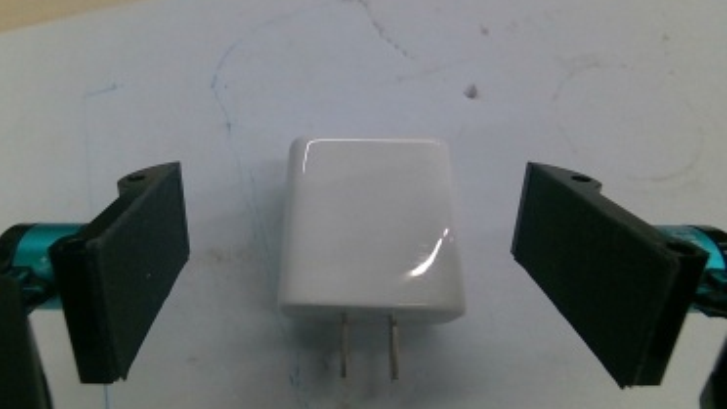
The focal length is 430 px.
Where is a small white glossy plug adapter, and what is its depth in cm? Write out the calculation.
Location: (374, 229)
Endpoints: (282, 258), (460, 258)
Size in the image = 460 - 282 = 178 px
Actual size ≈ 4.4 cm
Distance = focal length × actual size / size in the image = 430 × 4.4 / 178 = 10.6 cm
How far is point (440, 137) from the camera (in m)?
0.152
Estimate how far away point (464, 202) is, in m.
0.141
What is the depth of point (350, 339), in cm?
12.3
